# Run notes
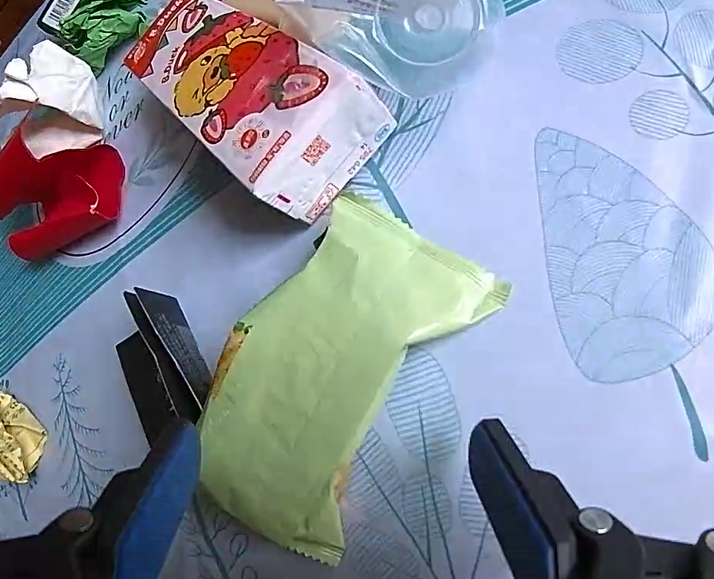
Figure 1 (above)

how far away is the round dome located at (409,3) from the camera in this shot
approximately 12.3 cm

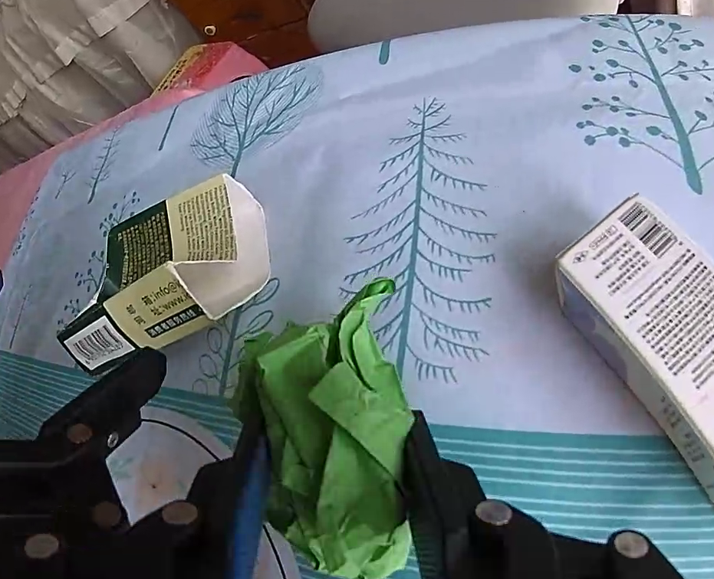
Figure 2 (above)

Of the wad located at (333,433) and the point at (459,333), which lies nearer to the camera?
the wad located at (333,433)

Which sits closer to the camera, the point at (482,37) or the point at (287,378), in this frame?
the point at (287,378)

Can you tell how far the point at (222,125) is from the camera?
approximately 27.8 cm

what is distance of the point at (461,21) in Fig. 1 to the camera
approximately 12.4 cm

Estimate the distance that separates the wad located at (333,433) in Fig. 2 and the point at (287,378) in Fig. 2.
approximately 1.9 cm

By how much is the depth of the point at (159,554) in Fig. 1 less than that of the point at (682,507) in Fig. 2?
2.8 cm

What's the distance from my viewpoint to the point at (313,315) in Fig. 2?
approximately 19.0 cm

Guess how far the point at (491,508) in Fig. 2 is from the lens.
approximately 7.8 cm

